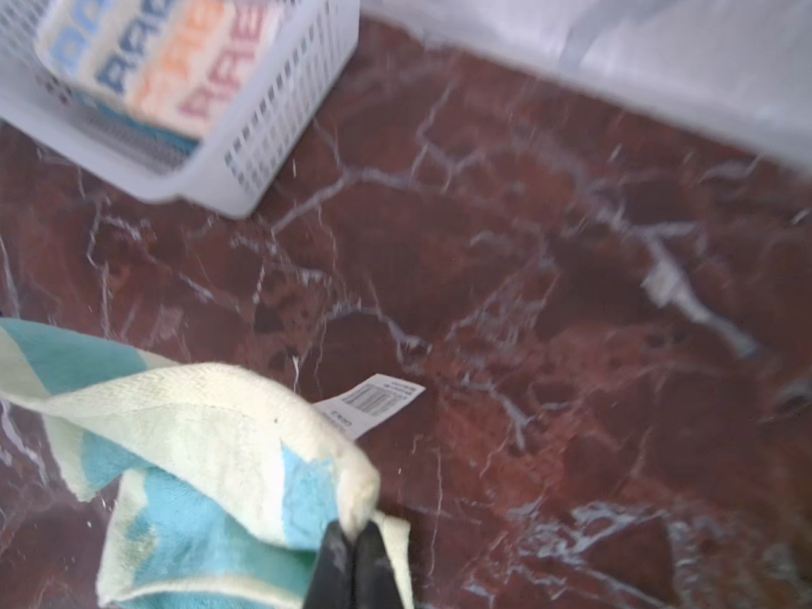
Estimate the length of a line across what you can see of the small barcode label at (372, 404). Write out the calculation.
Actual size ~ 2.9 cm
Endpoints: (362, 382), (381, 422)
Size in pixels = sqrt((381 - 362)**2 + (422 - 382)**2) = 44 px
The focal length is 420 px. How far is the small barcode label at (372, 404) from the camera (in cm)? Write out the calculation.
Distance from the camera = focal length * actual size / size in pixels = 420 * 2.9 / 44 = 27.7 cm
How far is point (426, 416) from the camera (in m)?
0.272
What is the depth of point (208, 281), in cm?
35.3
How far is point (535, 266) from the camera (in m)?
0.279
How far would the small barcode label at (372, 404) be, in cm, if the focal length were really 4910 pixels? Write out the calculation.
Distance from the camera = focal length * actual size / size in pixels = 4910 * 2.9 / 44 = 323.6 cm
